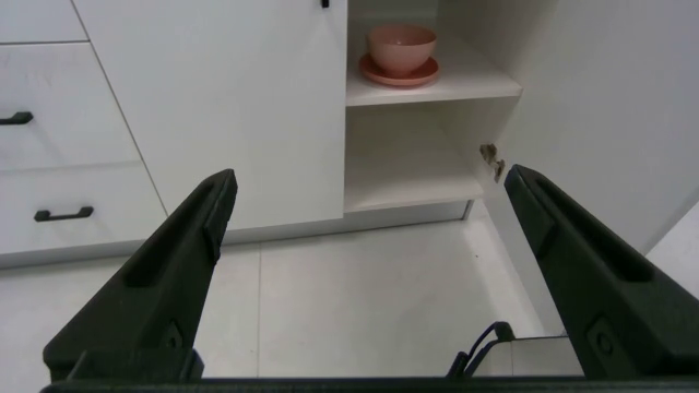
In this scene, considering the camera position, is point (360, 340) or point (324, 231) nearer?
point (360, 340)

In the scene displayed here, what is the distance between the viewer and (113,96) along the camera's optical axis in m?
0.594

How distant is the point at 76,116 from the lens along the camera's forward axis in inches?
23.89

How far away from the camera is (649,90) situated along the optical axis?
50.3cm

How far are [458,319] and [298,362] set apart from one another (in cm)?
35.9

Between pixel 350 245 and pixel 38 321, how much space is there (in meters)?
0.710

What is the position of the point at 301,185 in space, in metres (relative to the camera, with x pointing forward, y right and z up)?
(0.777, -0.101, 0.036)

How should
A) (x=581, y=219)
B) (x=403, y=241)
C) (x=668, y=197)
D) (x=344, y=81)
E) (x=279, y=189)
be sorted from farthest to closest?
(x=403, y=241) → (x=279, y=189) → (x=344, y=81) → (x=668, y=197) → (x=581, y=219)

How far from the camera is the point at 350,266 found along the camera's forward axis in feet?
2.913

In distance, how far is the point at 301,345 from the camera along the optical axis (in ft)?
2.429

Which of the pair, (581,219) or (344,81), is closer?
(581,219)

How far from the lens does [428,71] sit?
0.742 metres

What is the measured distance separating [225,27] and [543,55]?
0.571m

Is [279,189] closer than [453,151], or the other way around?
[279,189]

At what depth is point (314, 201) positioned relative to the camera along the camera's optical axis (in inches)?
32.03

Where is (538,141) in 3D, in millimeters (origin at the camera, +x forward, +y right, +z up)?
(714, 381, 120)

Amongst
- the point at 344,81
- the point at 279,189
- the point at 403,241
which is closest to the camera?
the point at 344,81

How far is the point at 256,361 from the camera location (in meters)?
0.714

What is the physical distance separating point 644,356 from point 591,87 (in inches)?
25.83

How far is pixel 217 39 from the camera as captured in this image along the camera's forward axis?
0.564 meters

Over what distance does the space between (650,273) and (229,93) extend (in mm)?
641

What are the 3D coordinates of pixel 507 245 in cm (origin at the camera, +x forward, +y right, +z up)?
(94.7, 42.1, -11.6)

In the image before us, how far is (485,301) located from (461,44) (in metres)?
0.632
